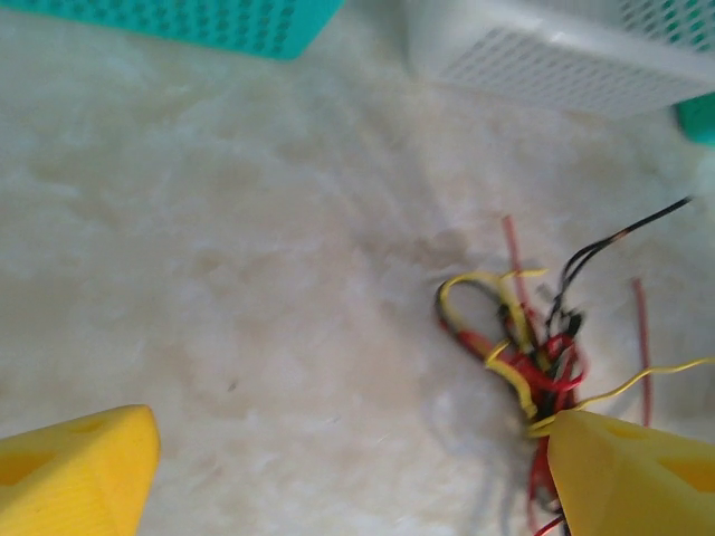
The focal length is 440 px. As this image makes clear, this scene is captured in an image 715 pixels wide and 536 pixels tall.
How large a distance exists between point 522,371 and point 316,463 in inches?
5.20

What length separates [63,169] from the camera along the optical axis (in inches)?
9.09

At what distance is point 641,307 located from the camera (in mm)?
328

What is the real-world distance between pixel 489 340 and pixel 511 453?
0.070 m

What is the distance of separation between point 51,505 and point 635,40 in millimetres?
297

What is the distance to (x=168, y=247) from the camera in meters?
0.238

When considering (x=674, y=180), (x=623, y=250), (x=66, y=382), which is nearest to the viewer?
(x=66, y=382)

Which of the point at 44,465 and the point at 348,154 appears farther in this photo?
the point at 348,154

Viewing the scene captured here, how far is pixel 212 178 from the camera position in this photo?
25.4 cm

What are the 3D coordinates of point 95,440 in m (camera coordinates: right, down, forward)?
(-0.044, 0.029, 0.075)

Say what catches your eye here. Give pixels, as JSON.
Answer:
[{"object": "cables", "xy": [525, 342]}]

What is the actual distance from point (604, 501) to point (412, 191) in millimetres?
234

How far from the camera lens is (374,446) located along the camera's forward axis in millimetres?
246

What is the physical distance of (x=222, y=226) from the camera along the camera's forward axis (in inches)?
9.81

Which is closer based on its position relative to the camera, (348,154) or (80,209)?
(80,209)

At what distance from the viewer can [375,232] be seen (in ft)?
0.906

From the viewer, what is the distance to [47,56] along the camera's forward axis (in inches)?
9.50

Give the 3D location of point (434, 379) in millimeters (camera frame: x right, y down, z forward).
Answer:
(51, 65, 266)
